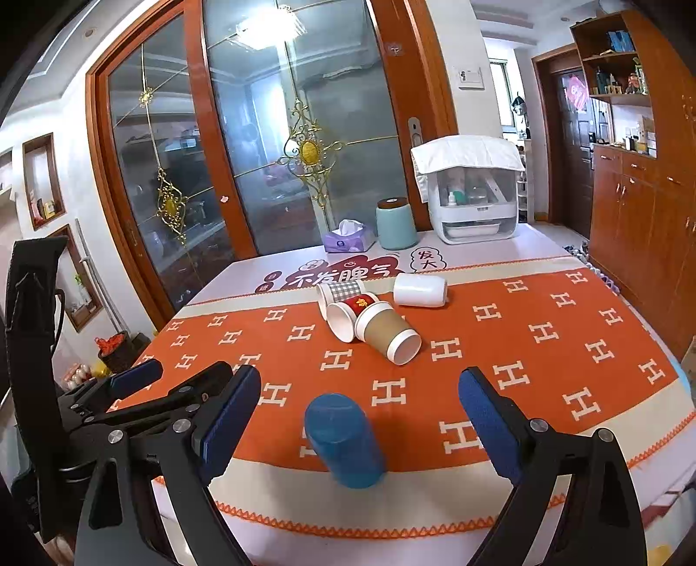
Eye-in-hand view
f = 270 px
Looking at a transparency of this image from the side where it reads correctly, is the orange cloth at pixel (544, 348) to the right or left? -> right
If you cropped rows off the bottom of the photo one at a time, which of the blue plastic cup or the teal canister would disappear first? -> the blue plastic cup
